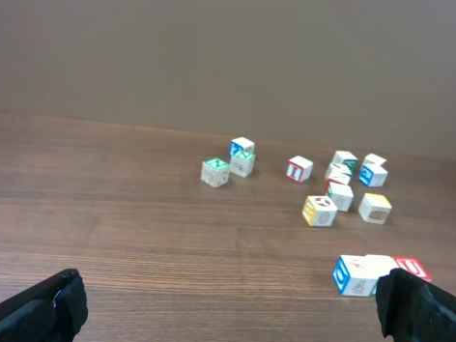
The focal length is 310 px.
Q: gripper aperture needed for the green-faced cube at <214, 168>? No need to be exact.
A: about 4 centimeters
